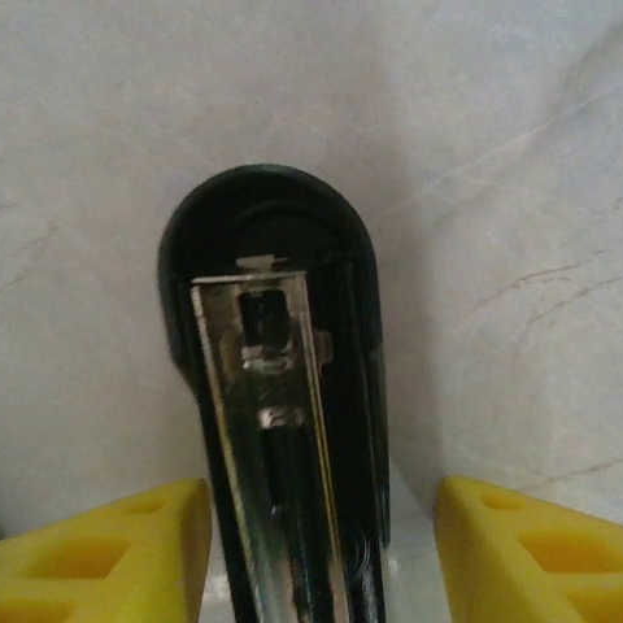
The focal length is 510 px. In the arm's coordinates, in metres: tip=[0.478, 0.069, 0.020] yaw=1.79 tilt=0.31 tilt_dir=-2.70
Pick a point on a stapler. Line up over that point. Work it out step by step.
Stapler: at (270, 282)
Spot straight below the gripper: (320, 505)
Error right in the image ≈ -0.004 m
Error up in the image ≈ 0.043 m
Image right, in the arm's axes = (cos(yaw), sin(yaw)) = (cos(1.79), sin(1.79)) = (-0.217, 0.976)
Image up, in the arm's axes = (-sin(yaw), cos(yaw)) = (-0.976, -0.217)
Move = error right × image right + error up × image up = -0.004 × (-0.217, 0.976) + 0.043 × (-0.976, -0.217) = (-0.041, -0.013) m
Goal = tip + move = (0.478, 0.069) + (-0.041, -0.013) = (0.437, 0.056) m
Length of the move = √((-0.041)² + (-0.013)²) = 0.043 m
Already lined up (within 0.02 m)? 0.043 ≥ 0.02, so no
